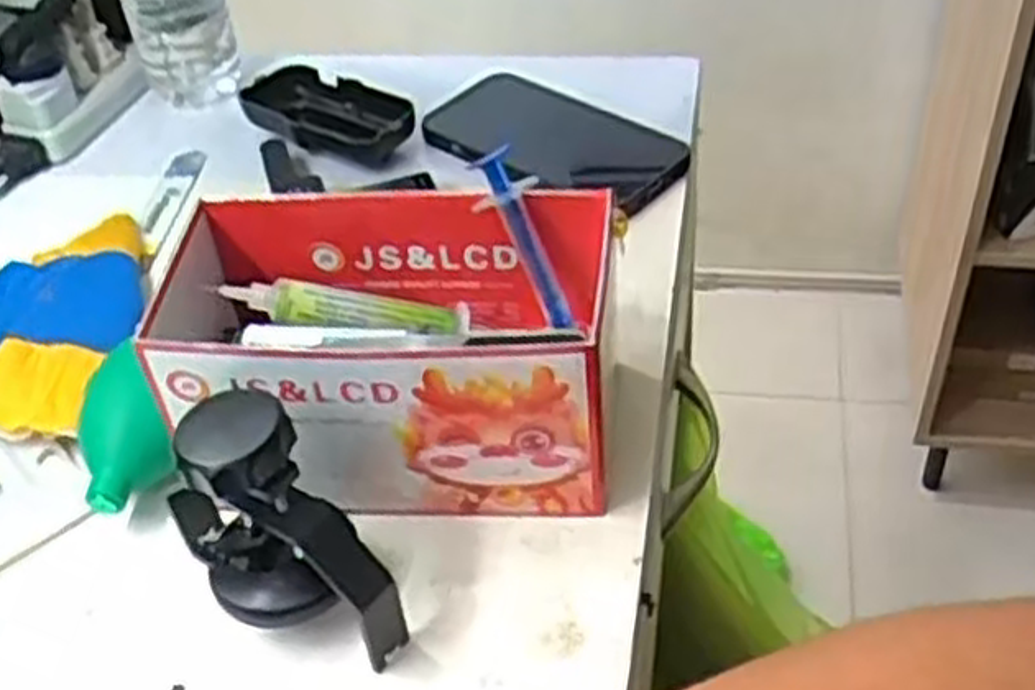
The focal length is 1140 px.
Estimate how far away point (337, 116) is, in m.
0.664
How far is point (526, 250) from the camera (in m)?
0.452
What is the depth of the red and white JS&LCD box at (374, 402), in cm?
46.8
